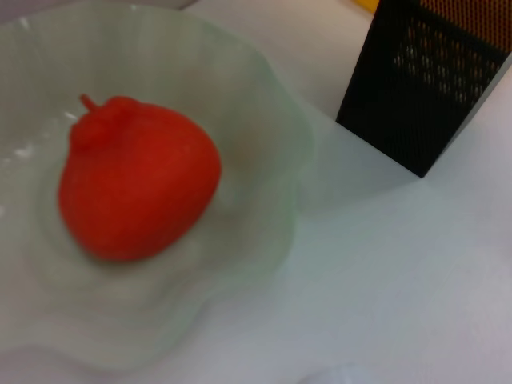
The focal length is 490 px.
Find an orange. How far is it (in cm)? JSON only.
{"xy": [137, 188], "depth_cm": 23.6}
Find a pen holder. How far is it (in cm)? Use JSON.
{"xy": [432, 80], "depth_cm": 27.4}
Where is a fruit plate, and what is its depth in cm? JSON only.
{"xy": [280, 153], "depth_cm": 28.4}
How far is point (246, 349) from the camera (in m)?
0.26
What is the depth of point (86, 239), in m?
0.25
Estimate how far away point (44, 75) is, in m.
0.31
